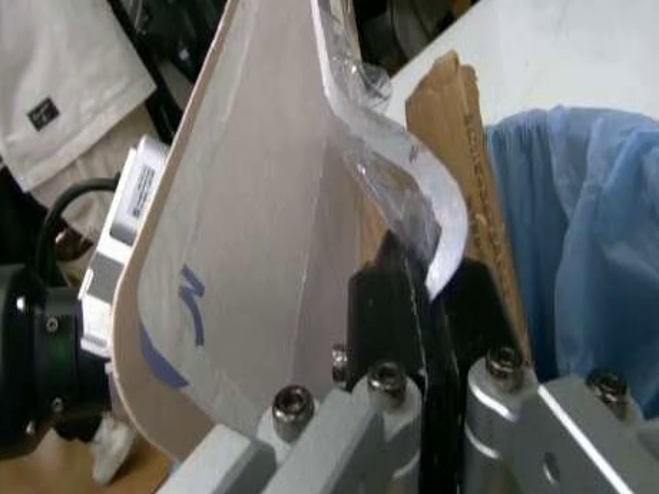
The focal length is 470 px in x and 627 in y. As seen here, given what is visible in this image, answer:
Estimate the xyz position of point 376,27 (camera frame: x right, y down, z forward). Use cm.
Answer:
(20.9, -73.4, 206.0)

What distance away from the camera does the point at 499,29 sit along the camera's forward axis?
521mm

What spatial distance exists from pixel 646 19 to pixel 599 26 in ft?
0.135

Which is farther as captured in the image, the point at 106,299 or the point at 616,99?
the point at 616,99

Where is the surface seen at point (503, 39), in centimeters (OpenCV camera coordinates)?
(19.3, -17.3, 50.2)

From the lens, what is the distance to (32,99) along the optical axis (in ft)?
3.129

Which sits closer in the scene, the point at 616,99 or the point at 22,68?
the point at 616,99

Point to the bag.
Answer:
[652, 248]

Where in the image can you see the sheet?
(245, 232)

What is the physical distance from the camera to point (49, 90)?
3.136ft

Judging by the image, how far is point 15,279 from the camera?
8.64 inches

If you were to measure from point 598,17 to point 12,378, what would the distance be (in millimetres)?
506

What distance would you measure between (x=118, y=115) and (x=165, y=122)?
128 mm

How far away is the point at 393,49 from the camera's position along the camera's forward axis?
2.049 m

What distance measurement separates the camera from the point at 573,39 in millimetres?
433

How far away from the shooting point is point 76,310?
22.2 cm

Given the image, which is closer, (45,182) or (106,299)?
(106,299)

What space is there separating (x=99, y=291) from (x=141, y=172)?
48 millimetres

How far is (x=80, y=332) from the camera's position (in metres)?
0.217

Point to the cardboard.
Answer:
[459,176]
